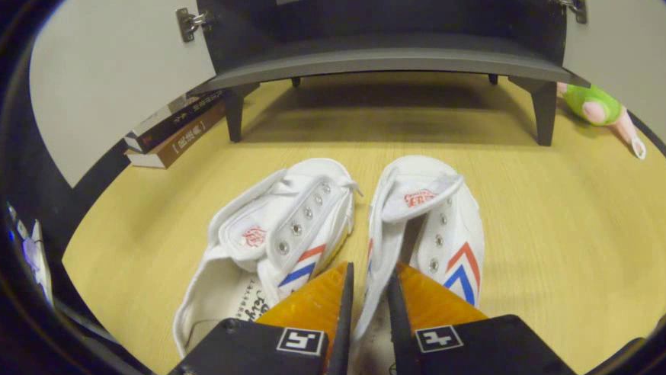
the spot at pixel (187, 174) vs the open shoe cabinet @ (391, 54) farther - The spot at pixel (187, 174).
camera depth of the spot at pixel (514, 272) - 5.6 inches.
depth to the spot at pixel (167, 193) - 11.7 inches.
the open shoe cabinet @ (391, 54) ↔ the spot at pixel (514, 272) distance - 10.0 inches.
depth of the spot at pixel (536, 157) - 8.7 inches.
farther item, the spot at pixel (195, 148) vs the spot at pixel (347, 147) - The spot at pixel (195, 148).
